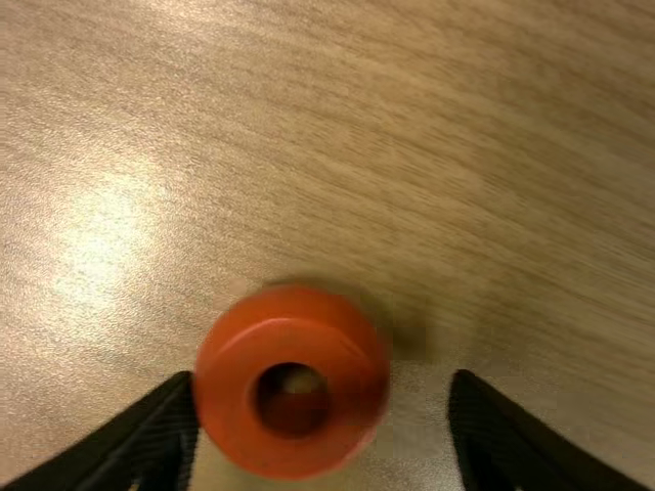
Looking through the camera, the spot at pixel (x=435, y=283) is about 99 mm away.
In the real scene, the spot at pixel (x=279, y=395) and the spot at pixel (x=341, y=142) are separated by 63 mm, point to point.
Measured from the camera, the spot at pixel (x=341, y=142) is 93 mm away.
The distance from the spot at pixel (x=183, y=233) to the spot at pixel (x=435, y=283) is 63 mm.
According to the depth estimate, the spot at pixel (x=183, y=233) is 95 mm from the camera.
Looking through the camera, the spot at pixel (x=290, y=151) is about 93 mm away.
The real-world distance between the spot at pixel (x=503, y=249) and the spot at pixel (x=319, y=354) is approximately 53 mm.
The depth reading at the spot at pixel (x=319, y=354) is 81 mm.
